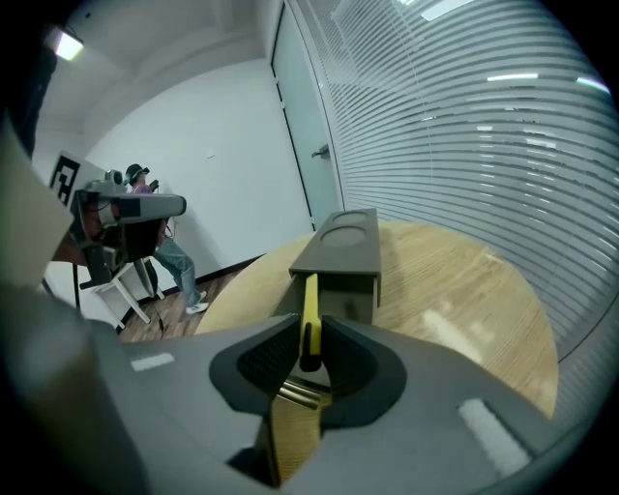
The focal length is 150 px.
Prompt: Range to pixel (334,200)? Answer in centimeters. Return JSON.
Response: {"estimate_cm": 104.7}

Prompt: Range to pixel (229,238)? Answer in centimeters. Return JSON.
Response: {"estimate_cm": 171.2}

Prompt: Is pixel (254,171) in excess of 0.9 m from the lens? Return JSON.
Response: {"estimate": true}

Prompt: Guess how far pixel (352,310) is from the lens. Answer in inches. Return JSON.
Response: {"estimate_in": 7.0}

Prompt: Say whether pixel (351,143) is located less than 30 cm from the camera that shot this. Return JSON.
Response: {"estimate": false}

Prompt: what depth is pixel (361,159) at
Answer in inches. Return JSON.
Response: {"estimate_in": 23.2}

